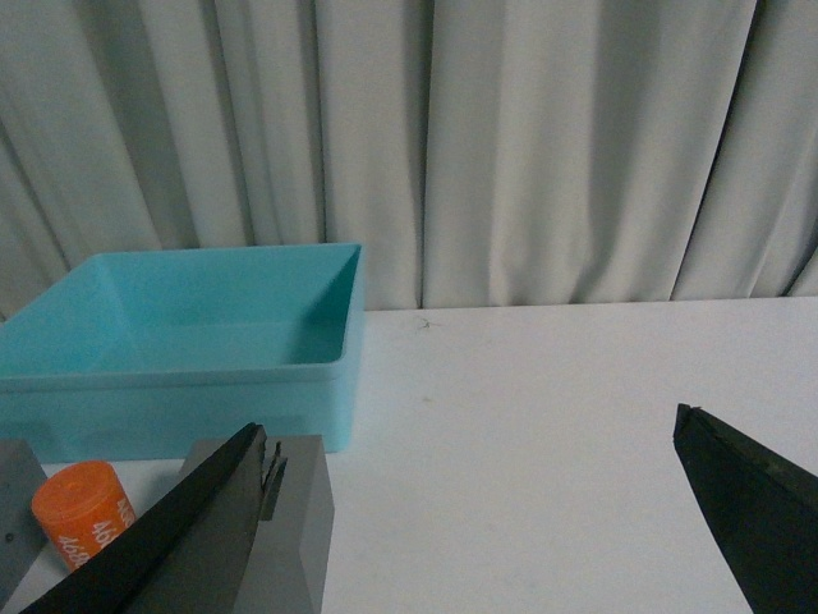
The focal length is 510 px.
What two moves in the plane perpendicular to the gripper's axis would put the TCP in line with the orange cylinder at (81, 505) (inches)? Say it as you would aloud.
Eight inches left, seven inches down
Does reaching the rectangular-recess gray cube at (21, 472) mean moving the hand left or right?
Left
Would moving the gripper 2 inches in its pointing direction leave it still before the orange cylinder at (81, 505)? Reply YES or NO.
YES
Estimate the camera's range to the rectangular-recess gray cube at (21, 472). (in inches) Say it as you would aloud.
Fourteen inches
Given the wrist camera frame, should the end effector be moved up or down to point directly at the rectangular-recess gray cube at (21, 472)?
Down
